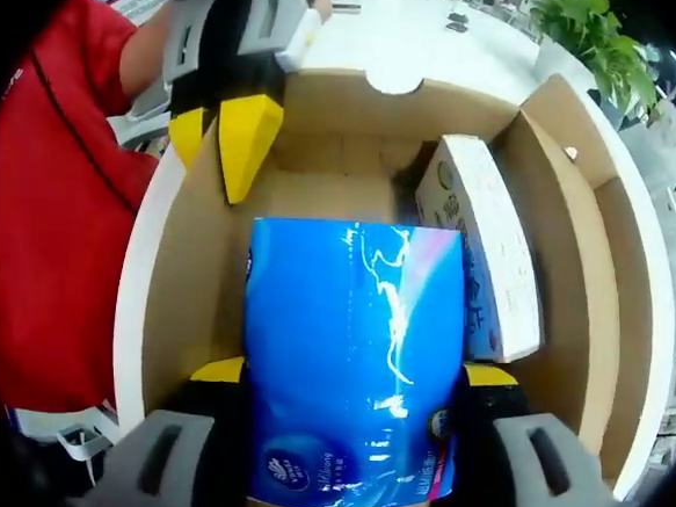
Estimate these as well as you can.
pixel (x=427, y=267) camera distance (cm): 9.7
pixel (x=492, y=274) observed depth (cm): 8.5
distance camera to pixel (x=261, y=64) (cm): 6.9
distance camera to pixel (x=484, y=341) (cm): 8.6
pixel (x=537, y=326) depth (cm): 7.6
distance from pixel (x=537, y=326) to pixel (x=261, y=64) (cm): 15.5
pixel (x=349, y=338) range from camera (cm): 8.6
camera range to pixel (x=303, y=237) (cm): 9.9
